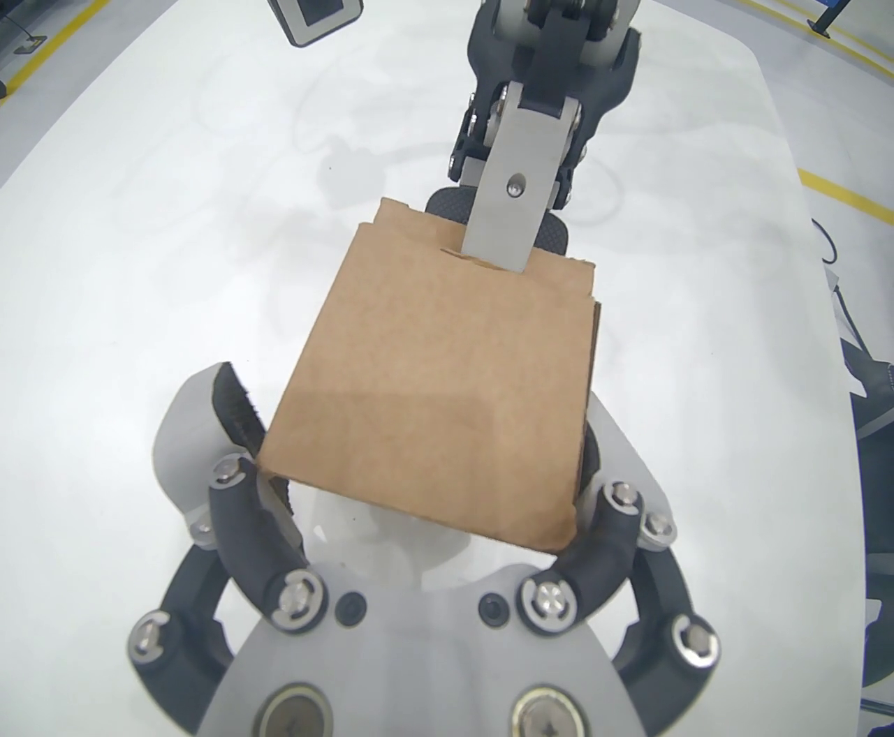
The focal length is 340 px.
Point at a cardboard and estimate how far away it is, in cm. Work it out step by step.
Location: (436, 395)
Opposite edges: (311, 331), (585, 416)
Span in the image = sqrt((585 - 311)^2 + (416 - 331)^2) = 287 px
Actual span: about 8.2 cm
Distance from the camera = focal length * actual span / span in the image = 340 * 8.2 / 287 = 9.7 cm
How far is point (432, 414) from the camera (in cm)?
9.0
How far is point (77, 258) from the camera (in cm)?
17.6
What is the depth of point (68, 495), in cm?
14.0
